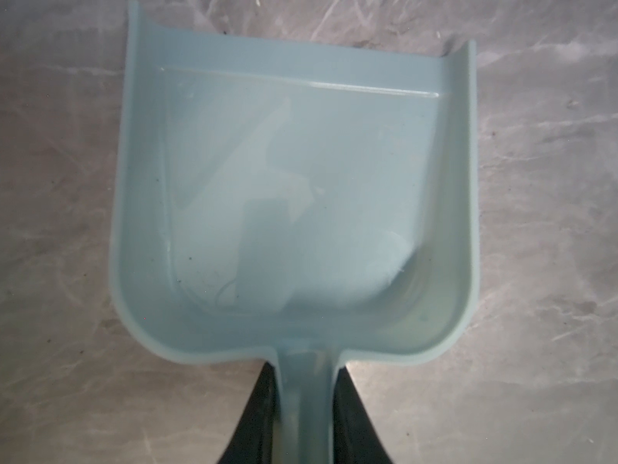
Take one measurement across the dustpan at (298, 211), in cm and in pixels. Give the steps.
Actual span ~ 13.0 cm
Opposite edges: (281, 425), (312, 43)
Span in pixels = sqrt((312 - 281)**2 + (425 - 43)**2) = 383 px
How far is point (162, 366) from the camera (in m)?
0.11
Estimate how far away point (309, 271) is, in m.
0.11
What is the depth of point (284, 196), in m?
0.11
